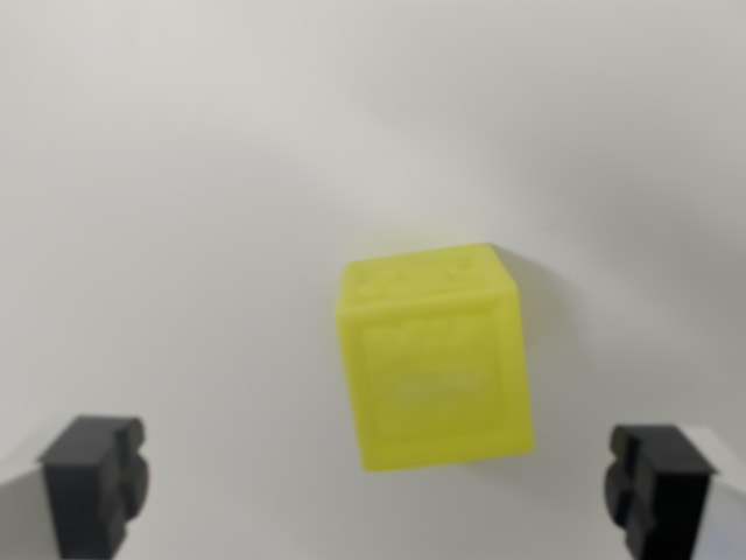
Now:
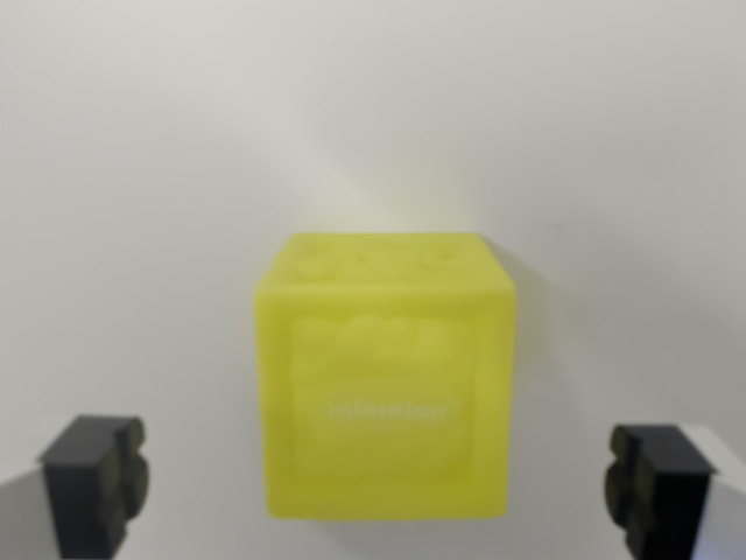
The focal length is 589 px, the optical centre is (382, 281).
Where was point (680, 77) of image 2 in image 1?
[628, 101]
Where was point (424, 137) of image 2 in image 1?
[437, 176]
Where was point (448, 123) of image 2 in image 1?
[453, 163]
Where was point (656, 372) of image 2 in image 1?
[647, 330]
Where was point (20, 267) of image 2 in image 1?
[149, 317]
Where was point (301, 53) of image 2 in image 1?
[336, 129]
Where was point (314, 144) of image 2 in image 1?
[354, 194]
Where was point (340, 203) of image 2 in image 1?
[380, 235]
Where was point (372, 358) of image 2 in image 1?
[422, 350]
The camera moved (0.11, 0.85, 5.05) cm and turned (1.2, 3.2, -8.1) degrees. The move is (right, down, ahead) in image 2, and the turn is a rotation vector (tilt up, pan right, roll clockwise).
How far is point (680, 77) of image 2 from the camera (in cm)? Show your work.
In image 1: (628, 101)
Lens distortion: small
Without the rotation = (628, 101) rotated by (-1.2, -3.2, 8.1) degrees = (610, 151)
Parallax in y = 151 - 77 = 74 px
Pixels from centre = 151 - 281 = -130 px
Depth = (focal length * move down - pixels from centre * move ahead) / parallax = (589 * 0.85 - (-130) * 5.05) / 74 = (500.65 - (-656.5)) / 74 = 1157.15 / 74 = 15.6 cm
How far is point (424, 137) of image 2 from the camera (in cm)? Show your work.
In image 1: (437, 176)
Lens distortion: small
Without the rotation = (437, 176) rotated by (-1.2, -3.2, 8.1) degrees = (417, 195)
Parallax in y = 195 - 137 = 58 px
Pixels from centre = 195 - 281 = -86 px
Depth = (focal length * move down - pixels from centre * move ahead) / parallax = (589 * 0.85 - (-86) * 5.05) / 58 = (500.65 - (-434.3)) / 58 = 934.95 / 58 = 16.1 cm
